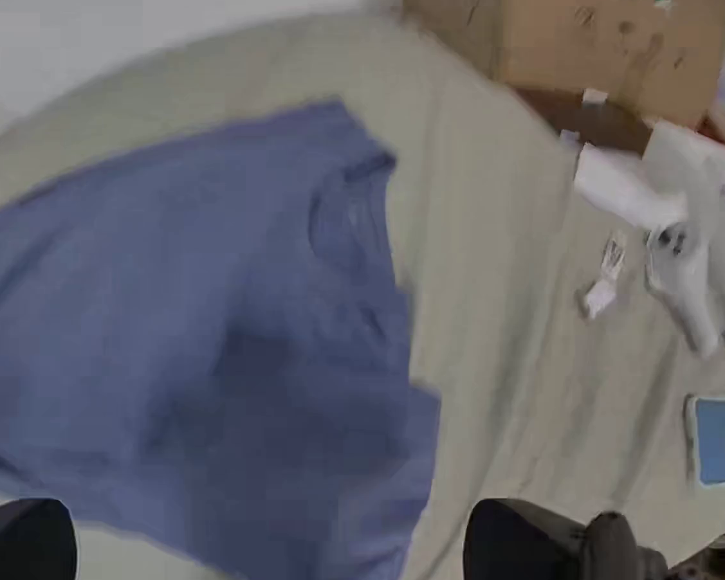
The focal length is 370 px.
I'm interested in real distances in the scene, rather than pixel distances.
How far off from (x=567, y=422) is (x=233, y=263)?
11.08 inches

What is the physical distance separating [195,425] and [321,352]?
10.0cm

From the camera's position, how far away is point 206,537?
0.564 feet

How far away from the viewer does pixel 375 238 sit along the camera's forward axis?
0.305m

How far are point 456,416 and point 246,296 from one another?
17.6 cm

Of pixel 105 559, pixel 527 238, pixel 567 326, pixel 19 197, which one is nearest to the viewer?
pixel 105 559

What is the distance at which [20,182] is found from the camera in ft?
1.469

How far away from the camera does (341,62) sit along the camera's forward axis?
1.768ft

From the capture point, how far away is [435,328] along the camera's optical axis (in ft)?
0.861

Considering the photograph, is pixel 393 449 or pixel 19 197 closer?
pixel 393 449

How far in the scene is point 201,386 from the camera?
9.09 inches

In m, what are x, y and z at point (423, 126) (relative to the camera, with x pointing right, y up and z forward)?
(0.080, 0.192, 0.411)

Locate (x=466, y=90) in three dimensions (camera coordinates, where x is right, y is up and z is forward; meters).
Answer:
(0.161, 0.281, 0.473)

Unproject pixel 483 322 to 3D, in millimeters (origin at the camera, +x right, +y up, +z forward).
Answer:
(90, -22, 265)

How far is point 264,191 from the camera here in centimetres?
33.5

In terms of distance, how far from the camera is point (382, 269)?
0.287 meters

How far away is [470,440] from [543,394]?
64 mm

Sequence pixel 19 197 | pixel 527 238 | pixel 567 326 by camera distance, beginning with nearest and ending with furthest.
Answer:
pixel 567 326
pixel 527 238
pixel 19 197

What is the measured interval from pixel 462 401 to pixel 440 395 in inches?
0.59

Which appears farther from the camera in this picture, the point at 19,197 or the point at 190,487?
the point at 19,197

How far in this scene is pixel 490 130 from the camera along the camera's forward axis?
411 millimetres

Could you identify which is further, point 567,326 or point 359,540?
point 567,326

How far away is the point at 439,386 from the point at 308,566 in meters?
0.140
